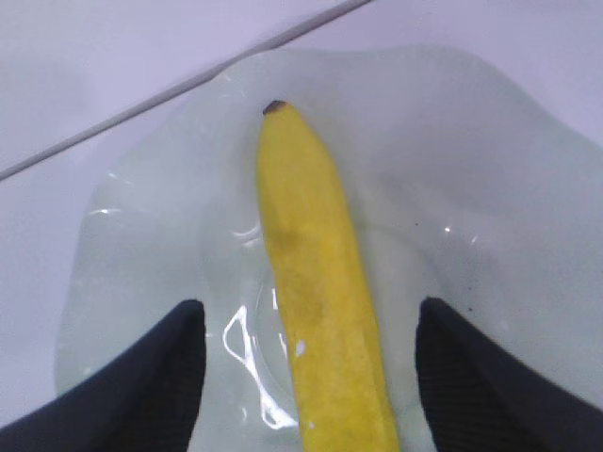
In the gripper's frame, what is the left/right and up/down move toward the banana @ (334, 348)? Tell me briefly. Move the gripper 1.0 centimetres right and 3.9 centimetres down.
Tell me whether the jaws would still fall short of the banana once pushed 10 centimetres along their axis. No
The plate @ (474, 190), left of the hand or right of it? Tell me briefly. That's right.
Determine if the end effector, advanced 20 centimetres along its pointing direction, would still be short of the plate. No
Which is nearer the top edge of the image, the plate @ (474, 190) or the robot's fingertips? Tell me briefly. The plate @ (474, 190) is nearer the top of the image than the robot's fingertips.
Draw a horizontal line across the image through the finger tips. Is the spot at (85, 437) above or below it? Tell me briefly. The spot at (85, 437) appears below the finger tips in the image.
